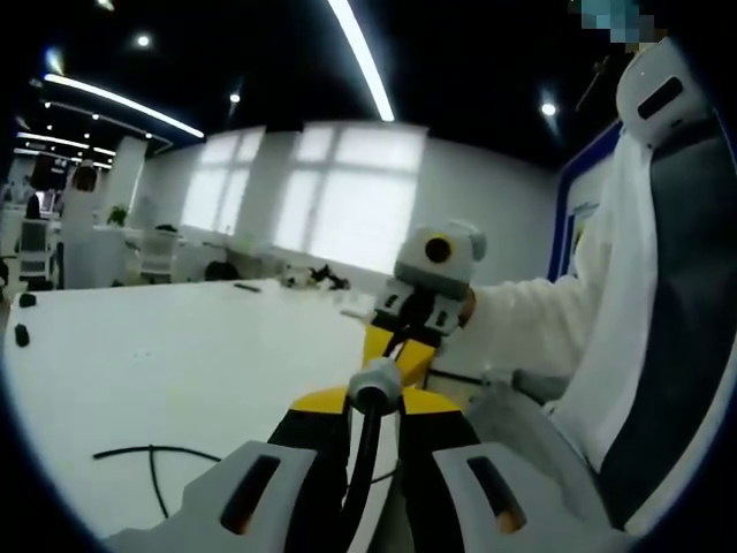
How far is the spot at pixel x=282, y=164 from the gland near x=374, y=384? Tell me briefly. Around 3.27 metres.
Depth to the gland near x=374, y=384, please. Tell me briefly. Looks like 0.09 metres.
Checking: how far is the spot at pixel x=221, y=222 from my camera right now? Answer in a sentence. It's about 3.00 metres away.
